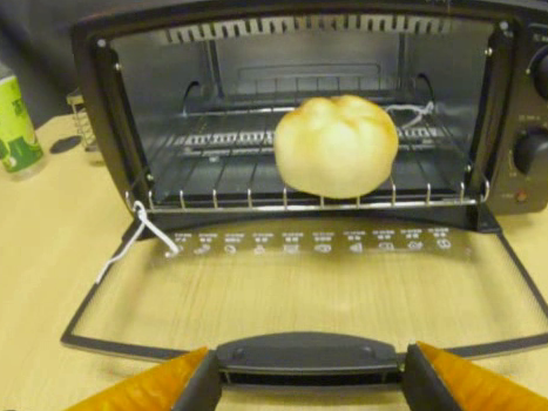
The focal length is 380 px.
What would you say the width of the pale round bun located at 333,146 is, in mm? -> About 69 mm across.
Which has the larger depth value, the pale round bun located at 333,146 or the green-labelled bottle located at 6,112? -> Probably the green-labelled bottle.
Range to the black toaster oven located at 465,9, in mm? -> I'd say 169 mm.
